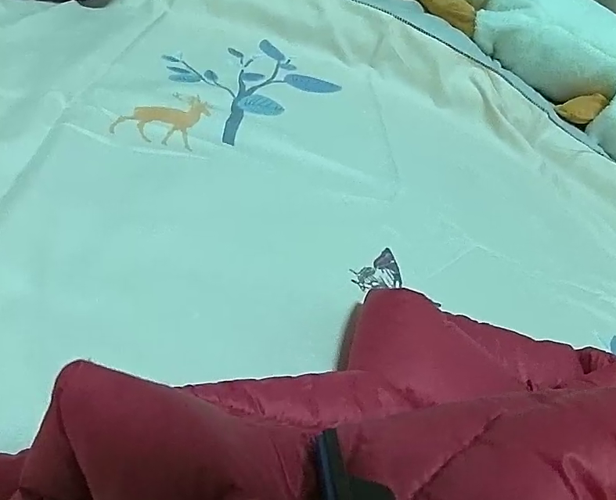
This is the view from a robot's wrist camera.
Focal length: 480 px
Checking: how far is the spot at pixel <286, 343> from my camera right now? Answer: Around 0.217 m.
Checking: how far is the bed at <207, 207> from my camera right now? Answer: Around 0.262 m.
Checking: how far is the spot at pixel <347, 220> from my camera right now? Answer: Around 0.305 m.
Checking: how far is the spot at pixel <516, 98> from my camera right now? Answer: Around 0.564 m.
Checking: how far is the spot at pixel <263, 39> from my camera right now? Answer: Around 0.498 m.
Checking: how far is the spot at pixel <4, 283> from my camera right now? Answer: Around 0.176 m.
